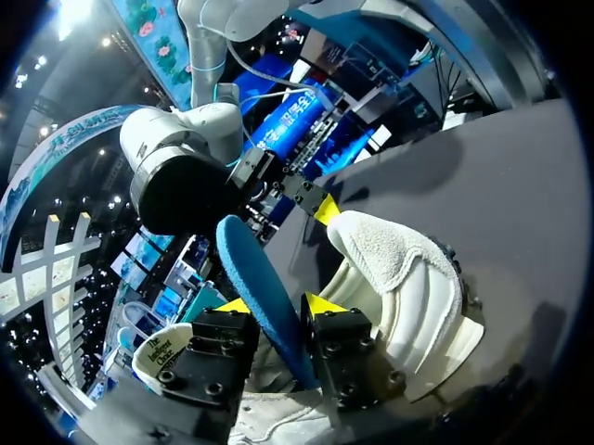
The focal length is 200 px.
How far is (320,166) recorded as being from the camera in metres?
2.32

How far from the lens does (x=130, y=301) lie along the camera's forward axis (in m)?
3.63

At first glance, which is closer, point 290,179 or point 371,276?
point 371,276

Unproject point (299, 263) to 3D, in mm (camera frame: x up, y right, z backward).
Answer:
(-96, 20, -441)

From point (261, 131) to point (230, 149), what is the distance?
226.6 centimetres

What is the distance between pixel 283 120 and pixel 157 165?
2.48m

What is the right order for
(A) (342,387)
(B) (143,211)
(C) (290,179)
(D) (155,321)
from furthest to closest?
(D) (155,321) > (C) (290,179) > (B) (143,211) > (A) (342,387)

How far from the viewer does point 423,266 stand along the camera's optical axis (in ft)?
0.24

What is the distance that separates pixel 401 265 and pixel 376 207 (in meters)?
0.25

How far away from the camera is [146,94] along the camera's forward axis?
3124mm

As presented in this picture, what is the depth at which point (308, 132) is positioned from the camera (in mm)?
2424

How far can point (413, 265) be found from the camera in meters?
0.07

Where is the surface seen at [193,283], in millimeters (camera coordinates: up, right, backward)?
(-1855, -2921, -5217)

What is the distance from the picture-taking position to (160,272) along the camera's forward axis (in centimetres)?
510.6

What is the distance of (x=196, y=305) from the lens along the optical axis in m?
0.47

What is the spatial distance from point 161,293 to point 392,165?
6.50 m

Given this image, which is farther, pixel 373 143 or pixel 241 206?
pixel 373 143
